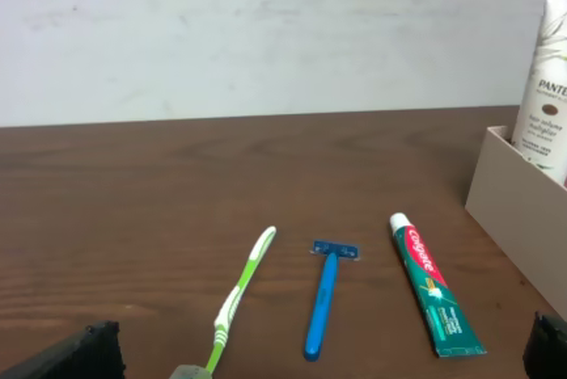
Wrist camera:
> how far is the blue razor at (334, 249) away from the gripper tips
Approximately 271 mm.
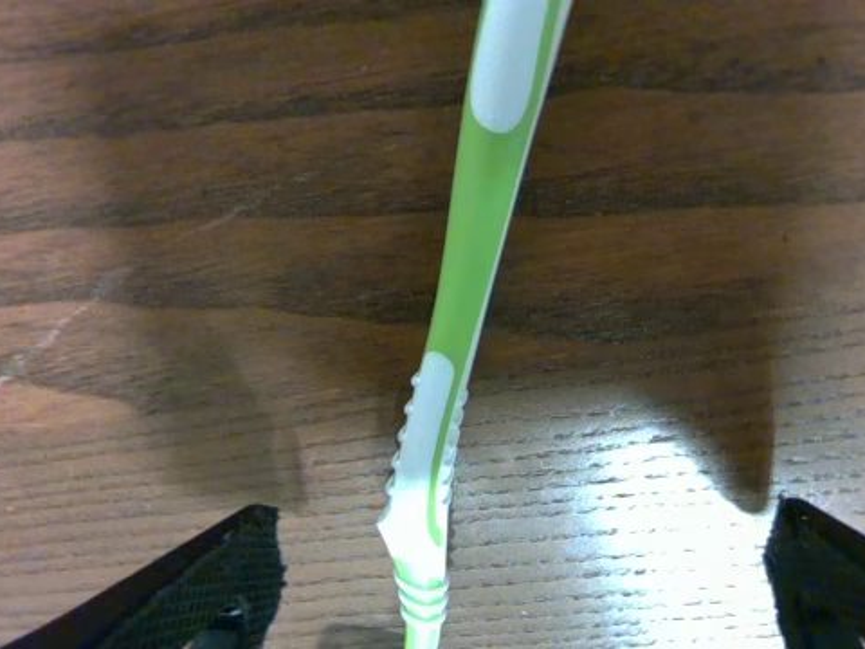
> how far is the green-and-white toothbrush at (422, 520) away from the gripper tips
Approximately 14 mm.
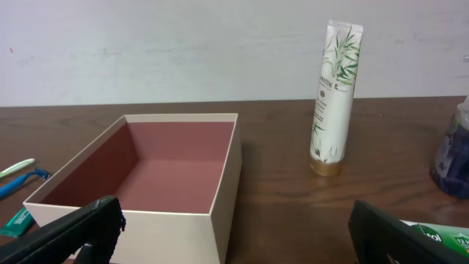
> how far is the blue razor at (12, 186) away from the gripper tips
Approximately 446 mm.
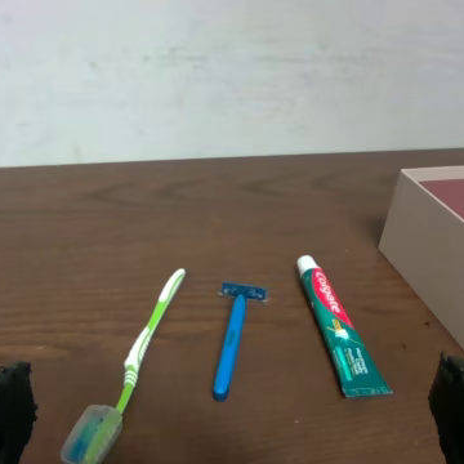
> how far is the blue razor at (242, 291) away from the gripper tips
Approximately 271 mm.
